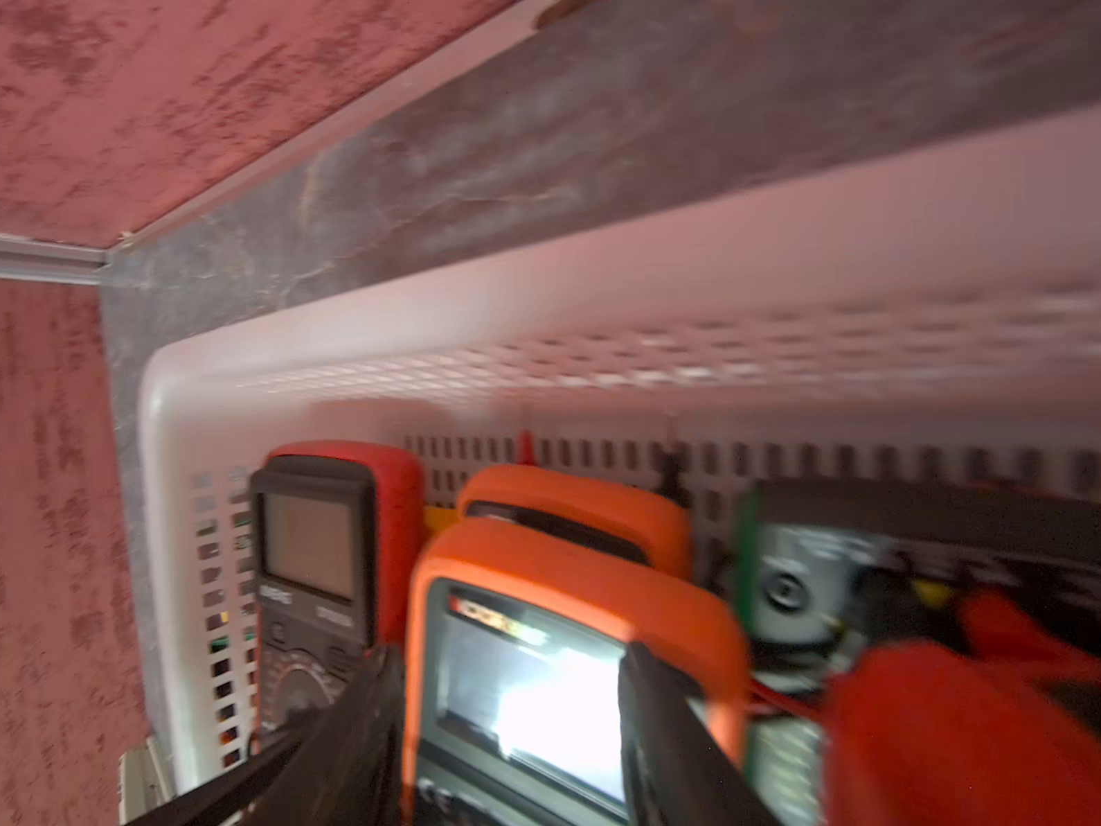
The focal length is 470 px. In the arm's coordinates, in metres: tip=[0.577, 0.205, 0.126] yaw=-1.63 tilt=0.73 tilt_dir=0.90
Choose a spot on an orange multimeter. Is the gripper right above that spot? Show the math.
Orange multimeter: pixel (566, 569)
Spot straight below the gripper: (547, 638)
Gap right in the picture ≈ 0.001 m
Gap up in the picture ≈ 0.013 m
Picture right, in the arm's axes = (cos(yaw), sin(yaw)) = (cos(-1.63), sin(-1.63)) = (-0.059, -0.998)
Picture up, in the arm's axes = (-sin(yaw), cos(yaw)) = (0.998, -0.059)
Move = gap right × picture right + gap up × picture up = 0.001 × (-0.059, -0.998) + 0.013 × (0.998, -0.059) = (0.013, -0.002) m
New position = tip + move = (0.577, 0.205) + (0.013, -0.002) = (0.590, 0.203) m
Length of the move = √(0.013² + (-0.002)²) = 0.013 m
Lined up (within 0.02 m)? 0.013 < 0.02, so yes
